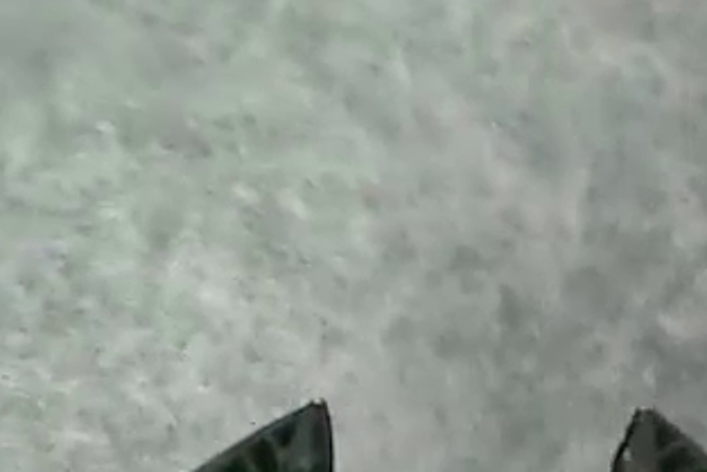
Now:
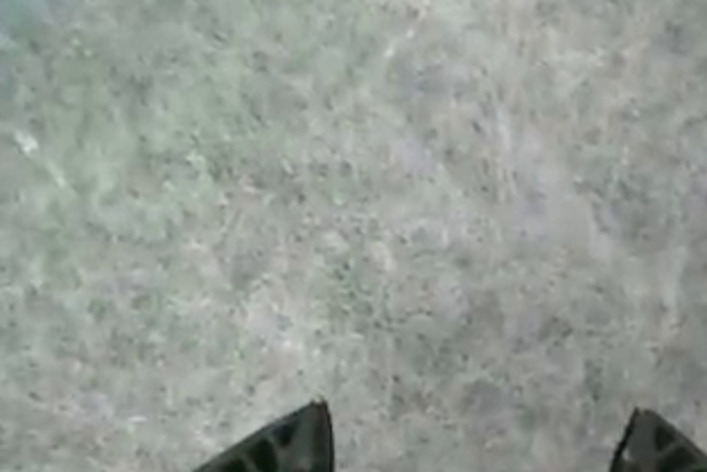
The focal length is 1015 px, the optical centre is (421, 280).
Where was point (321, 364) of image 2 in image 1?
[248, 313]
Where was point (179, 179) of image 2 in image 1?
[90, 148]
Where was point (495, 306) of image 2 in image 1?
[405, 238]
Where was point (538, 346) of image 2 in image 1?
[450, 272]
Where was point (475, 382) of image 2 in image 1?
[393, 312]
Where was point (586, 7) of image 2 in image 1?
out of view
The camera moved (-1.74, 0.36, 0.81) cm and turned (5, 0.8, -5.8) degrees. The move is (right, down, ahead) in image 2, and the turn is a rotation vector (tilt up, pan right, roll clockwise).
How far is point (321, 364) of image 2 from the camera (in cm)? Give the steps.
Match in image 1: (248, 313)
Lens distortion: small
With the camera's turn undone = (248, 313) rotated by (-5, -0.8, 5.8) degrees = (225, 384)
Parallax in x = 225 - 321 = -96 px
Pixels from centre = 225 - 421 = -196 px
Depth = (focal length * move right - pixels from centre * move ahead) / parallax = (1015 * (-1.74) - (-196) * 0.81) / (-96) = (-1766.1 - (-158.76)) / (-96) = -1607.34 / (-96) = 16.7 cm
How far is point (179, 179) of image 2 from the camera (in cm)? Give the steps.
Match in image 1: (90, 148)
Lens distortion: small
With the camera's turn undone = (90, 148) rotated by (-5, -0.8, 5.8) degrees = (88, 203)
Parallax in x = 88 - 179 = -91 px
Pixels from centre = 88 - 421 = -333 px
Depth = (focal length * move right - pixels from centre * move ahead) / parallax = (1015 * (-1.74) - (-333) * 0.81) / (-91) = (-1766.1 - (-269.73)) / (-91) = -1496.37 / (-91) = 16.4 cm
